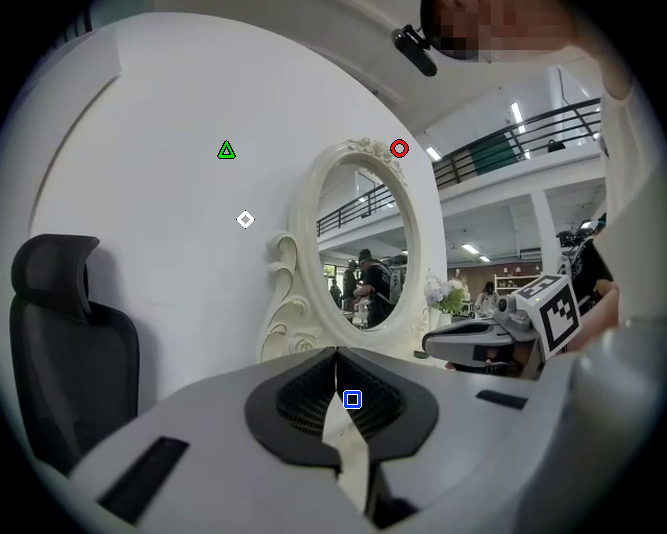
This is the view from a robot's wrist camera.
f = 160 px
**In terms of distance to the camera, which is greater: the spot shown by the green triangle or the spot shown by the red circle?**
spot shown by the red circle

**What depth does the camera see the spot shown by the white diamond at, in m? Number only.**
0.312

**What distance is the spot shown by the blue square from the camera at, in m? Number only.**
0.081

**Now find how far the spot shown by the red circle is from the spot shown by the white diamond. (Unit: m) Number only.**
0.840

